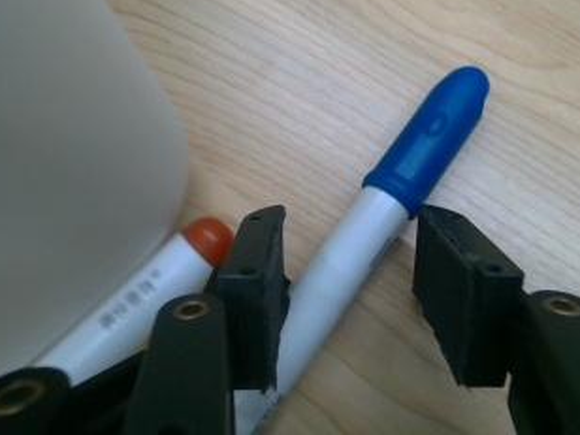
Input: Estimate the actual length of the blue cap. Measure in cm.
Output: 4cm
Input: Please tell me the depth of the blue cap as seen from the camera. Measure in cm.
Output: 10cm
